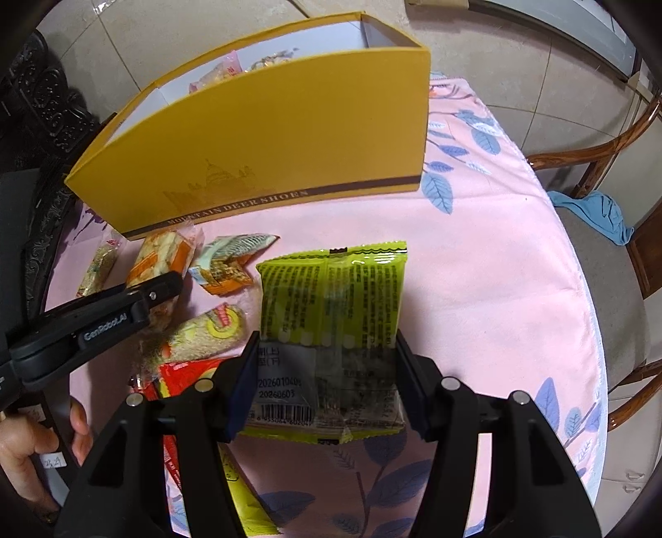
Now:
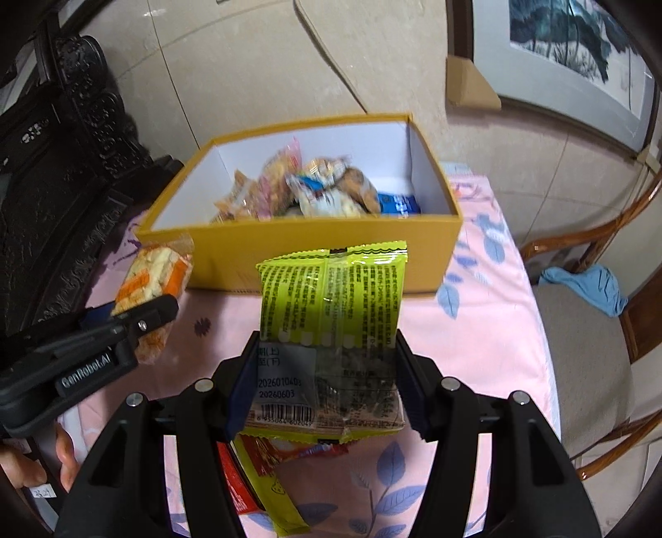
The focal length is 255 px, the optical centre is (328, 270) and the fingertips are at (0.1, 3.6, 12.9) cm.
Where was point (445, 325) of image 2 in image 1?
[437, 222]
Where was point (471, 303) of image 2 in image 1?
[469, 195]
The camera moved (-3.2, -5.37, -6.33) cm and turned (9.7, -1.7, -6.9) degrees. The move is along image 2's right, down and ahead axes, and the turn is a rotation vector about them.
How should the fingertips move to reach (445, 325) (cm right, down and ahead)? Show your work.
Match in image 1: (437, 222)
Lens distortion: too large to triangulate
Estimated depth ≈ 24.3 cm
Right of the camera ≈ 12.3 cm
Down from the camera ≈ 5.8 cm
From the fingertips = (right, down, depth) − fingertips = (12.3, 5.8, 24.3) − (0.1, 3.6, 12.9) = (12.2, 2.2, 11.4) cm
Between the fingers? no
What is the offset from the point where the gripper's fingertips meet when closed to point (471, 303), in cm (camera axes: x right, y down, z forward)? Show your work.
Match in image 1: (469, 195)
Lens distortion: too large to triangulate
Estimated depth ≈ 24.9 cm
Right of the camera ≈ 15.9 cm
Down from the camera ≈ 3.7 cm
From the fingertips = (right, down, depth) − fingertips = (15.9, 3.7, 24.9) − (0.1, 3.6, 12.9) = (15.8, 0.1, 12.0) cm
Between the fingers? no
